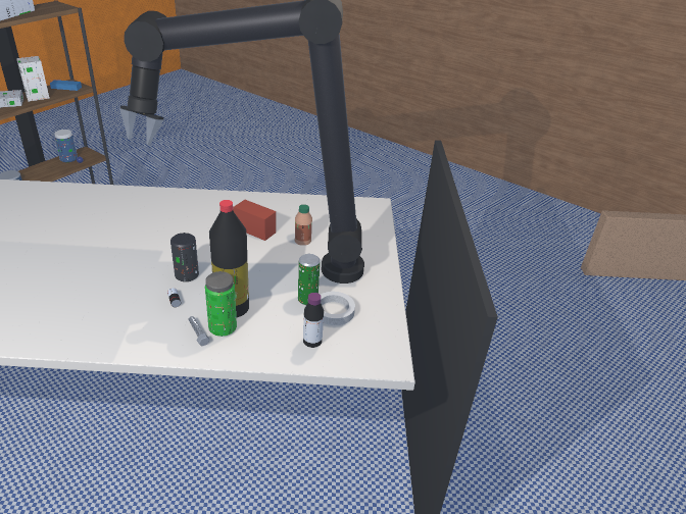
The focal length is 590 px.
Pixel <316, 277> is how far from the camera? Measure in m.
1.49
How far would I have to move to get from pixel <317, 221> to the jar near <221, 303> in a straight line? Measure in m.
0.59
Estimate the camera's range to the jar near <221, 303>. Measure in m.
1.35
Estimate the distance that separates pixel <236, 294> and the bottle near <231, 252>. Measure in m.
0.13
Tell me the distance from the viewpoint to the bottle near <231, 252>. Measure in m.
1.35
Range to pixel <453, 235>? Measure in m.
1.56
Is pixel <236, 294> in front of pixel <202, 381>, as seen from the camera?
Yes
